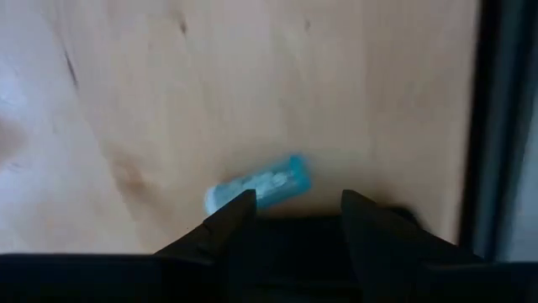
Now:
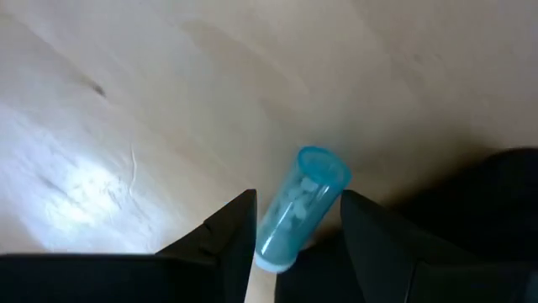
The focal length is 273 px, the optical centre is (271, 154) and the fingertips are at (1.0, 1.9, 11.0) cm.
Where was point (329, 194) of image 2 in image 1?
[294, 187]
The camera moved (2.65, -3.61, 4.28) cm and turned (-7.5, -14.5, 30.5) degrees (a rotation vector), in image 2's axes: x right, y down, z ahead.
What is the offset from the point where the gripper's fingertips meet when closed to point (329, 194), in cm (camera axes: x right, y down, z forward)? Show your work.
In image 1: (294, 187)
Lens distortion: small
Corrected for the turn = (294, 187) rotated by (7.5, 14.5, -30.5) degrees = (368, 118)
Disparity in y = 118 − 194 = -76 px
Pixels from centre = 118 − 154 = -36 px
Depth = (focal length × move down − pixels from centre × move ahead) ÷ disparity = (273 × (-3.61) − (-36) × 4.28) ÷ (-76) = (-985.53 − (-154.08)) ÷ (-76) = -831.45 ÷ (-76) = 10.9 cm
Right of the camera = (x − centre x) × depth ÷ focal length = (329 − 271) × 10.9 ÷ 273 = 2.3 cm
Down from the camera = (y − centre y) × depth ÷ focal length = (194 − 154) × 10.9 ÷ 273 = 1.6 cm
From the fingertips = (right, down, depth) − fingertips = (2.3, 1.6, 10.9) − (1.0, 1.9, 11.0) = (1.3, -0.3, -0.1) cm
Would closing now pinch that exact spot? yes
